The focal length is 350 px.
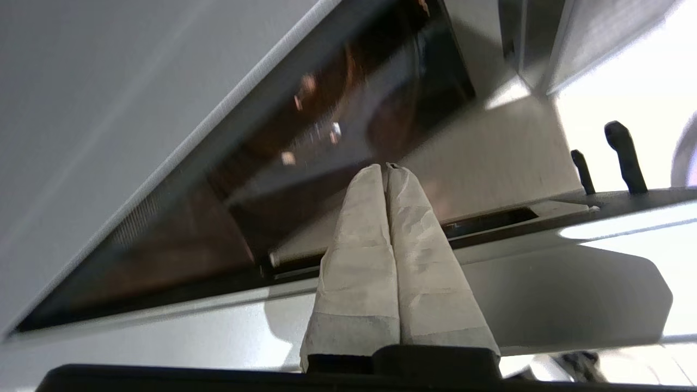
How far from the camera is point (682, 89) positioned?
0.919ft
